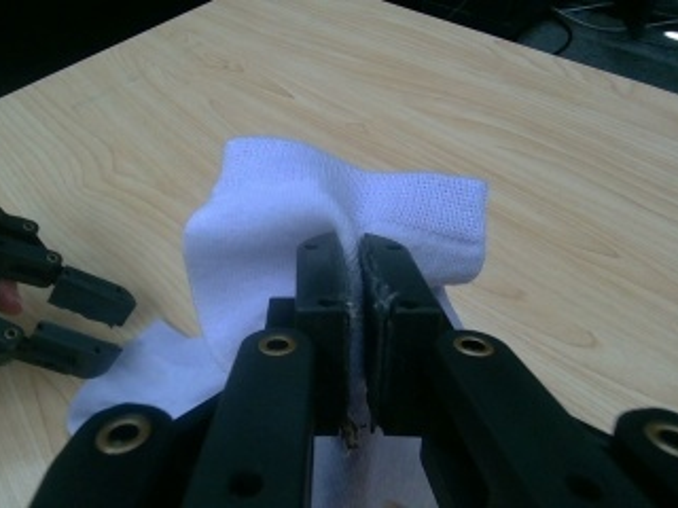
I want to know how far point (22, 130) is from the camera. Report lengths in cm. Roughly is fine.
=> Looks like 40 centimeters.
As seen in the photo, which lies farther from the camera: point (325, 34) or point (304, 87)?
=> Point (325, 34), I'd say.
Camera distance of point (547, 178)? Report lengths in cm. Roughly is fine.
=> 33 centimeters.
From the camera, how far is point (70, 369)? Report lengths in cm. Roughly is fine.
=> The depth is 22 centimeters.
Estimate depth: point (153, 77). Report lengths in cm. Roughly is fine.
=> Close to 44 centimeters.
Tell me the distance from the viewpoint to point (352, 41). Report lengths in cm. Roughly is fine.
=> Around 47 centimeters.
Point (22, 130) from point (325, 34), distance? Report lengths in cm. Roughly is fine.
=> About 31 centimeters, straight-line.
